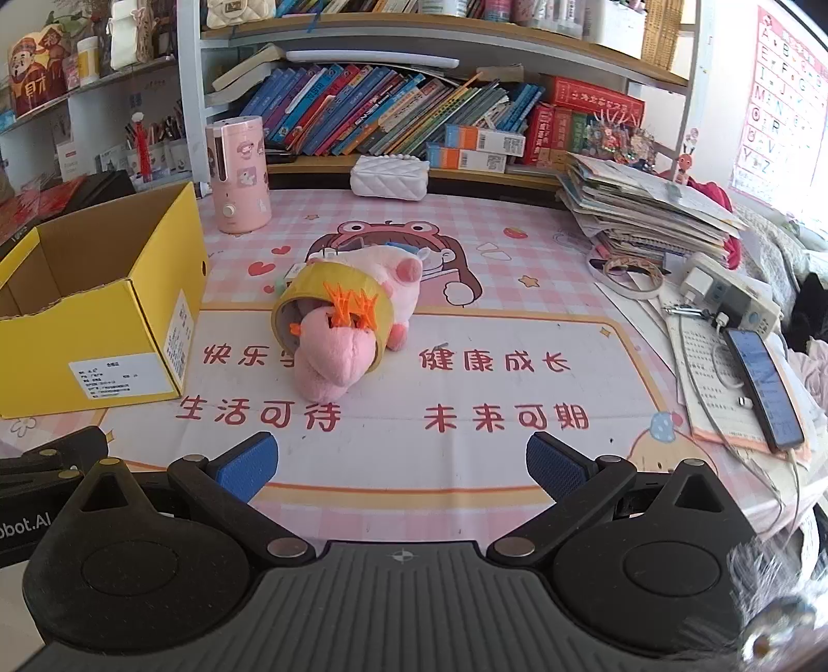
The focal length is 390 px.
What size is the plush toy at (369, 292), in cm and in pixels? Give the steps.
Real span ≈ 12.5 cm
Endpoints: (293, 354), (416, 255)
Apparent span = √((416 - 293)² + (354 - 255)²) = 158 px
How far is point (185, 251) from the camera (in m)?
0.330
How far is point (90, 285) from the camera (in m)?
0.377
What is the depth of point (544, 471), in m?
0.111
